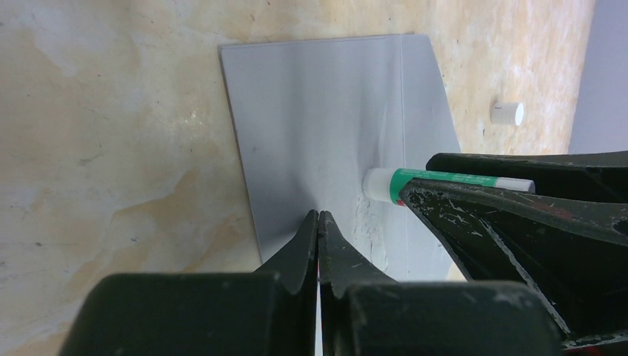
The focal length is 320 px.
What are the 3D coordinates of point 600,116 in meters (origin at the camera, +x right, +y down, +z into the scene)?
(0.485, -0.107, 0.544)

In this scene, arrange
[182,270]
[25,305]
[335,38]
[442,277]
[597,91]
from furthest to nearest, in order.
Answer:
1. [597,91]
2. [442,277]
3. [335,38]
4. [182,270]
5. [25,305]

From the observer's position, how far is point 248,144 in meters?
0.124

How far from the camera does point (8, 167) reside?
8.0 centimetres

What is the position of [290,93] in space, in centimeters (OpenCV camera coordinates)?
(-1.2, -3.5, 13.3)

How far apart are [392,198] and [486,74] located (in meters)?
0.172

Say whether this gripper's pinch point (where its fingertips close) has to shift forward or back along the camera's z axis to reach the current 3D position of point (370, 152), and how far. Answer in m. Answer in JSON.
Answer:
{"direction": "forward", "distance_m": 0.026}

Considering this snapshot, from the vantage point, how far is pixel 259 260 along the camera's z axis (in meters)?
0.139

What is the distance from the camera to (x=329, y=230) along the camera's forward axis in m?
0.118

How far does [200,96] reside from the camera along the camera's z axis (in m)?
0.109

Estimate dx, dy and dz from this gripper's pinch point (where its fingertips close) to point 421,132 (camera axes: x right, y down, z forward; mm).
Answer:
(66, -49, 57)

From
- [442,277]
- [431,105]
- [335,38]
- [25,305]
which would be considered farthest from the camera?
[442,277]

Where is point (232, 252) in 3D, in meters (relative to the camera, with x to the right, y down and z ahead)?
(-0.035, 0.030, 0.129)

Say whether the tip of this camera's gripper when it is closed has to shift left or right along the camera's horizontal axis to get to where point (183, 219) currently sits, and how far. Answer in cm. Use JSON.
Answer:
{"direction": "left", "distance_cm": 4.8}

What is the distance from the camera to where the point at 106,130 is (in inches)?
3.64

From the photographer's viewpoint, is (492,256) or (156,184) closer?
(156,184)

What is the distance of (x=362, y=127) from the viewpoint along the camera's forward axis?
0.548ft

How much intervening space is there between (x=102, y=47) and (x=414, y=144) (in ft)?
0.551

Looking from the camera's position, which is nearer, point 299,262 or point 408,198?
point 299,262

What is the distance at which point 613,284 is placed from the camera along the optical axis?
103 mm

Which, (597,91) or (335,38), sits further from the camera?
(597,91)

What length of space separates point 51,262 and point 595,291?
0.171 metres

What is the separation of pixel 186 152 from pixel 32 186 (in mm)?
41

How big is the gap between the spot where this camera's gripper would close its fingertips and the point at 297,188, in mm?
18

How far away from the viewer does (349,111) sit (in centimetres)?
15.9

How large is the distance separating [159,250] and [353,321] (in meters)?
0.096

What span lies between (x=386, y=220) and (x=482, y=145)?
14.5 centimetres
